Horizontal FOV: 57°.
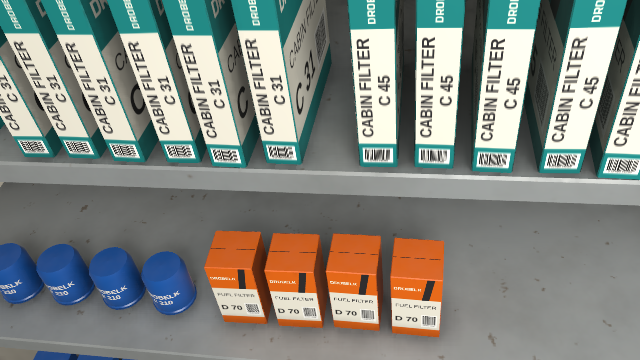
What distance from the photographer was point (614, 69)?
0.55 m

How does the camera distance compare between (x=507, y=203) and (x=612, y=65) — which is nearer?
(x=612, y=65)

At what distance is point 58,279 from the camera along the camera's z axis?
40.03 inches

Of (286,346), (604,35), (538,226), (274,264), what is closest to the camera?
(604,35)

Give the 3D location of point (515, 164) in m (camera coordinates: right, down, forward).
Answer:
(0.202, -0.016, 0.613)

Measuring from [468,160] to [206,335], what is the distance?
578mm

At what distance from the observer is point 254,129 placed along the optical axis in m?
0.67

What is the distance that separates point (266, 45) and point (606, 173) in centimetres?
35.2

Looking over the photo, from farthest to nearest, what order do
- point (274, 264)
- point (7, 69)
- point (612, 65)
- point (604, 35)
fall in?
point (274, 264) > point (7, 69) > point (612, 65) > point (604, 35)

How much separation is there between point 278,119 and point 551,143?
0.27m

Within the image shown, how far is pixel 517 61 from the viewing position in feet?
1.69

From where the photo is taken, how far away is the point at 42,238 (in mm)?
1196

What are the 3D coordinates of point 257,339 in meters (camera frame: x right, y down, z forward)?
(-0.103, 0.263, 0.978)

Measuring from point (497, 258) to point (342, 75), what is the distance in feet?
1.59

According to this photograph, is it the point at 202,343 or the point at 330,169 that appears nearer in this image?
the point at 330,169

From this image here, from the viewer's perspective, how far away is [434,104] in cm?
56.4

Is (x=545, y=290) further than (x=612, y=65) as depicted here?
Yes

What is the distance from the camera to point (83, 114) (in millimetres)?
652

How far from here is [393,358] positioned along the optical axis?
3.046 feet

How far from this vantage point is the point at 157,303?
101.3 centimetres

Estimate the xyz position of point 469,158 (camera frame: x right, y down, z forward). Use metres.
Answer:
(0.158, -0.023, 0.627)

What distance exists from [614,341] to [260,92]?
692 mm

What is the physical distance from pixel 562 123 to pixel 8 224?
1.12m
